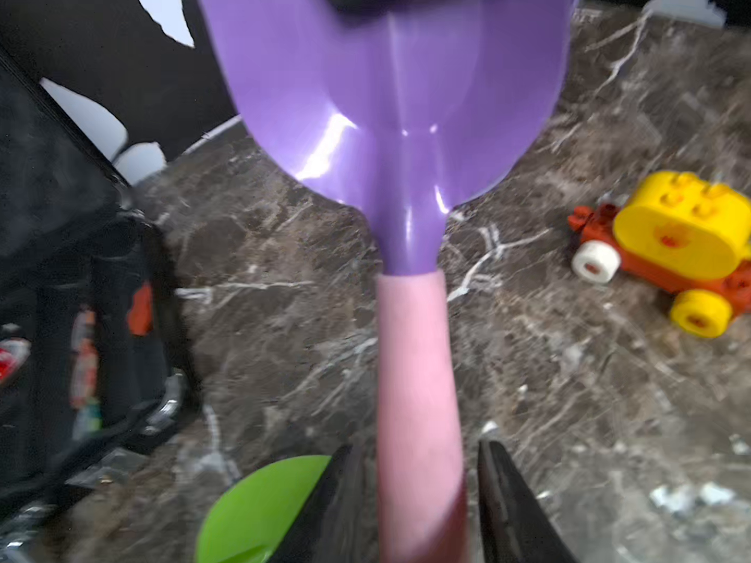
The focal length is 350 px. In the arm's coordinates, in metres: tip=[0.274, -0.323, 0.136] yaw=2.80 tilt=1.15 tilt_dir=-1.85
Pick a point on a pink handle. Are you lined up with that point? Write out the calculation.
Pink handle: pixel (418, 388)
Spot straight below the gripper: (419, 455)
Gap right in the image ≈ 0.004 m
Gap up in the image ≈ 0.007 m
Image right, in the arm's axes = (cos(yaw), sin(yaw)) = (cos(2.80), sin(2.80)) = (-0.942, 0.335)
Image up, in the arm's axes = (-sin(yaw), cos(yaw)) = (-0.335, -0.942)
Move = gap right × image right + gap up × image up = 0.004 × (-0.942, 0.335) + 0.007 × (-0.335, -0.942) = (-0.006, -0.005) m
Goal = tip + move = (0.274, -0.323) + (-0.006, -0.005) = (0.268, -0.328) m
Length of the move = √((-0.006)² + (-0.005)²) = 0.008 m
Lined up (within 0.02 m)? 0.008 < 0.02, so yes
